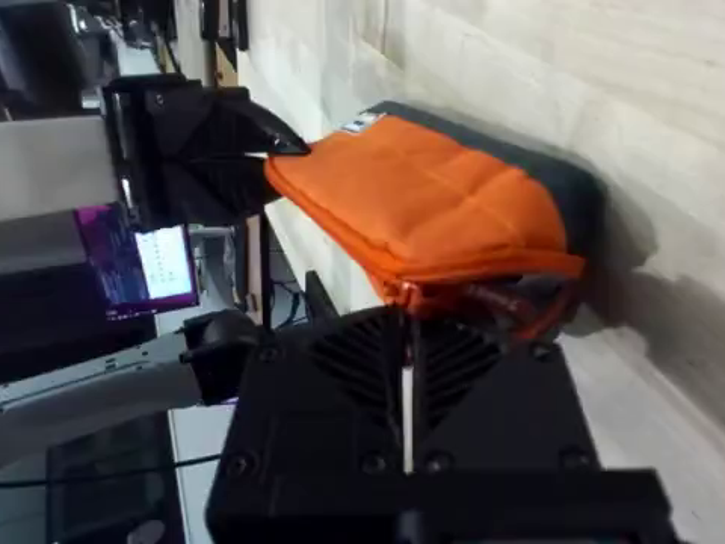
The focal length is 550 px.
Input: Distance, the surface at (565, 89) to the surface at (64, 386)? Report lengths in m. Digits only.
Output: 0.475
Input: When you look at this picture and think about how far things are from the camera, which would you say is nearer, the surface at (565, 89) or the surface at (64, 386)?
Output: surface at (565, 89)
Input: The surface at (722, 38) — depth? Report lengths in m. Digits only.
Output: 0.158
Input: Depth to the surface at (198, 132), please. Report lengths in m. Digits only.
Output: 0.355
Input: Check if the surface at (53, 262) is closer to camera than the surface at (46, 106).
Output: no
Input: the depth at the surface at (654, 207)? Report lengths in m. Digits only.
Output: 0.191
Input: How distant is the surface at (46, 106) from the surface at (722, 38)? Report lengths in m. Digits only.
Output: 0.389
